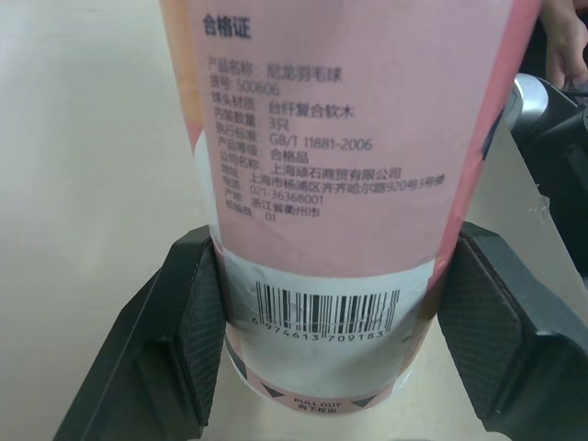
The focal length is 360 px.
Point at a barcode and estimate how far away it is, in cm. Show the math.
Pixel: (290, 310)
Edge pixels: (258, 307), (394, 315)
Size in pixels = √((394 − 258)² + (315 − 307)²) = 136 px
True size ≈ 2.5 cm
Distance = focal length × true size / size in pixels = 360 × 2.5 / 136 = 6.6 cm
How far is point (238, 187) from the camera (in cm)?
5.9
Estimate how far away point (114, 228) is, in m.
0.127
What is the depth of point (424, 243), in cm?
6.1
